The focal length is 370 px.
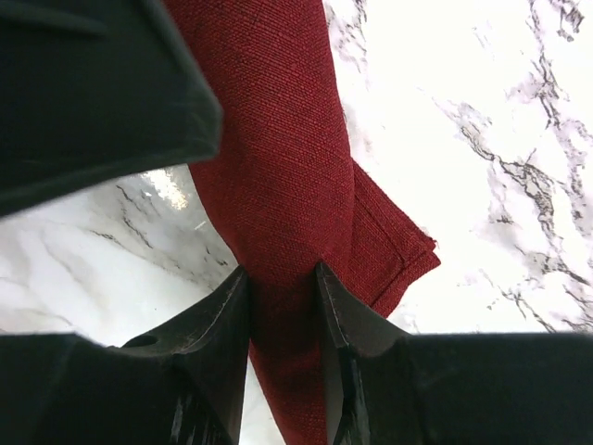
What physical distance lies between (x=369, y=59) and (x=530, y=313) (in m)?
0.146

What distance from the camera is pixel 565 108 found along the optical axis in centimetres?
15.8

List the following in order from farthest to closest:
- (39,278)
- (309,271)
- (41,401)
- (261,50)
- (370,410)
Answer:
(39,278), (309,271), (261,50), (370,410), (41,401)

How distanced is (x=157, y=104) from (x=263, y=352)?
0.334ft

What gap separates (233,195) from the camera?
0.123 m

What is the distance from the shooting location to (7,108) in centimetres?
4.8

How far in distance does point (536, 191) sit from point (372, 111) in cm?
8.6

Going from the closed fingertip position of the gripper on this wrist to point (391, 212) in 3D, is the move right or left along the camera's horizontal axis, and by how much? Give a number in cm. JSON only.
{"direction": "right", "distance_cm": 4.7}

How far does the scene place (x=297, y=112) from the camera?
119mm

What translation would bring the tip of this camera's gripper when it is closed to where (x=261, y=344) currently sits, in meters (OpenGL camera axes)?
(-0.008, -0.026, 0.011)

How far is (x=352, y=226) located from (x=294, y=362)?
61 mm

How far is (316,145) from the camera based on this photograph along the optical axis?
0.409 ft

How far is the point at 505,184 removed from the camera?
164 millimetres

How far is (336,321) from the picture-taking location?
87 mm

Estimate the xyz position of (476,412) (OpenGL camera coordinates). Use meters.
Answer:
(0.015, -0.015, -0.029)

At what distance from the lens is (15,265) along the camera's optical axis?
15.7 cm

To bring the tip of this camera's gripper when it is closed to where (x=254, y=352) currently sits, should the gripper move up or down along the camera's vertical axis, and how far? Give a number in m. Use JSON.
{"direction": "down", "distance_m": 0.030}

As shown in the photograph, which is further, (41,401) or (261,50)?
(261,50)

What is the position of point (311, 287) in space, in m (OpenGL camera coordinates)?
(0.005, -0.023, -0.135)

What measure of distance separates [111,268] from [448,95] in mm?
164

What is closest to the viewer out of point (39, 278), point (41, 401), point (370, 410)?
point (41, 401)

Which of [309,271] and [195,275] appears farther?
[195,275]

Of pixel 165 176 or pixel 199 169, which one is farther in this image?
pixel 165 176

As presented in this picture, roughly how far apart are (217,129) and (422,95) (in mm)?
104

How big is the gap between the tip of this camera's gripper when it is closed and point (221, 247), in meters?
0.032

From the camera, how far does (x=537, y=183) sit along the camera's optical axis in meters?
0.165

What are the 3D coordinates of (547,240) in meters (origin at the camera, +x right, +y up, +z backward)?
(0.119, -0.008, -0.172)
